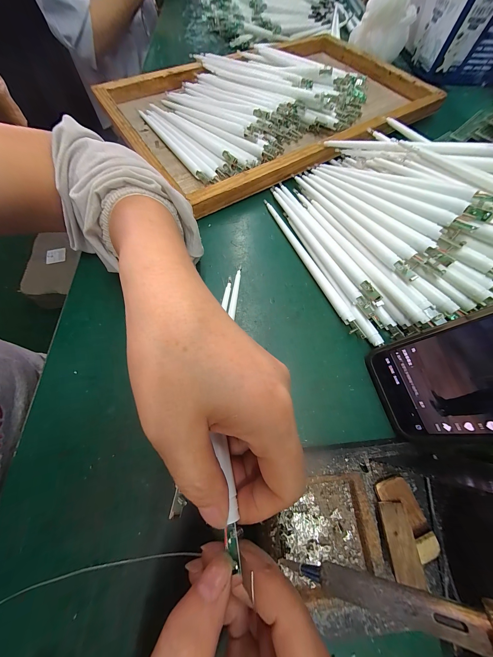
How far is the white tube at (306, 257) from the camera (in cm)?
24.3
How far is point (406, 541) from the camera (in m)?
0.135
